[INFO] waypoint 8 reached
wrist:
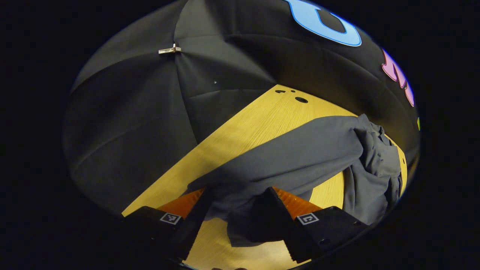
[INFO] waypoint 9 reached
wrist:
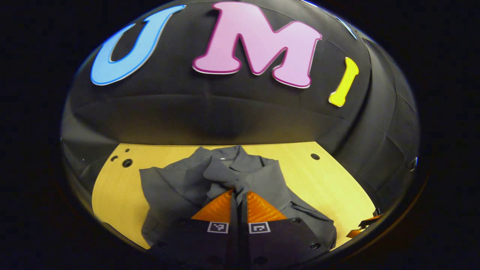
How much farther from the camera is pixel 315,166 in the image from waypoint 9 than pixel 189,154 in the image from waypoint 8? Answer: 23.3 cm
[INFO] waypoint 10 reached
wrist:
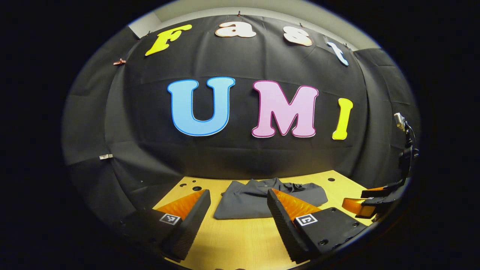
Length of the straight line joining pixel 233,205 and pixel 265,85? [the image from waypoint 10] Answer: 63.7 cm
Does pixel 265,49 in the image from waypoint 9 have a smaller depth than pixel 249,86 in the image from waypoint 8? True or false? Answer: True
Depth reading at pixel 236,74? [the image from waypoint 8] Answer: 48.1 cm
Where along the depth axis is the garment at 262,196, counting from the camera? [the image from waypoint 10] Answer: 52.7 cm
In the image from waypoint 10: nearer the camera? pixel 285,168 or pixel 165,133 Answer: Pixel 165,133
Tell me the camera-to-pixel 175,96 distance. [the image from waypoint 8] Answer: 42.4 cm
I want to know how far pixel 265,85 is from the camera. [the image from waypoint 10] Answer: 50.4 cm
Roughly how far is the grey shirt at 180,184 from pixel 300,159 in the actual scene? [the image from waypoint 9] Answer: 47.8 cm
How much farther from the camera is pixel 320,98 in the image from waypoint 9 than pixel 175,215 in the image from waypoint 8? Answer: 28.9 cm
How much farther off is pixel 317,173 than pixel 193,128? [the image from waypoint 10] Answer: 13.2 cm
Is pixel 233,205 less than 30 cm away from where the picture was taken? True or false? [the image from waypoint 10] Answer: False
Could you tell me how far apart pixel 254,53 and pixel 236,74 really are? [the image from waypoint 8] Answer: 14.6 cm
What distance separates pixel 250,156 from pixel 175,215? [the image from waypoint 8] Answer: 16.1 cm
